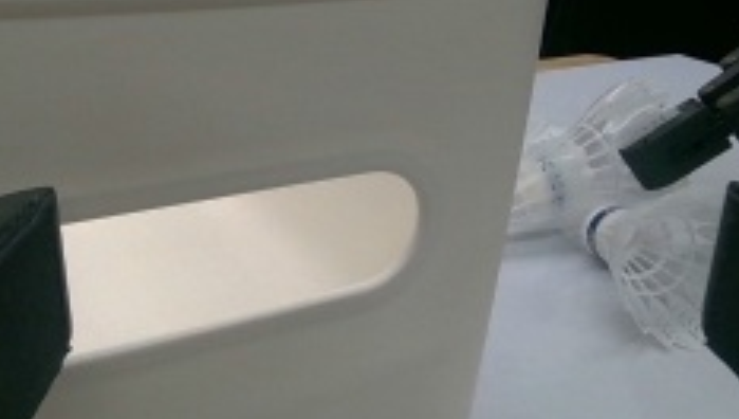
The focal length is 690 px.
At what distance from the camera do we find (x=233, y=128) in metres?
0.114

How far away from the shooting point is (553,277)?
1.038ft

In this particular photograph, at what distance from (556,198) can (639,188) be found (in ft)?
0.128

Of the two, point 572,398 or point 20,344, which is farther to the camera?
point 572,398

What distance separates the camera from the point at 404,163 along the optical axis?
0.138 metres

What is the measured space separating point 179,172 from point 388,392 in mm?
82

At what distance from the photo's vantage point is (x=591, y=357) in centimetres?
26.7

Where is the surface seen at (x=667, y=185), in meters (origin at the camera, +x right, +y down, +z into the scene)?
(0.134, -0.011, 0.324)

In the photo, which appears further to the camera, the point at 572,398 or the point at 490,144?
the point at 572,398

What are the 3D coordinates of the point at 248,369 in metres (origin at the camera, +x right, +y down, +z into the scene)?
(-0.025, 0.032, 0.139)

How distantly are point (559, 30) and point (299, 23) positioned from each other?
1528mm

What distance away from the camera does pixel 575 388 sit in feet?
0.823

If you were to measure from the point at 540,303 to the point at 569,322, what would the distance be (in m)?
0.015

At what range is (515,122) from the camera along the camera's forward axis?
6.09 inches

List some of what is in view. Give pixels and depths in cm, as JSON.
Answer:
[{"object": "white bin", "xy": [112, 109], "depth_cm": 10.2}]

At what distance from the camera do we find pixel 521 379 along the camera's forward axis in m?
0.253

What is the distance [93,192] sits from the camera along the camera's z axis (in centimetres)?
10.6

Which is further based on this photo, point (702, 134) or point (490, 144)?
point (702, 134)
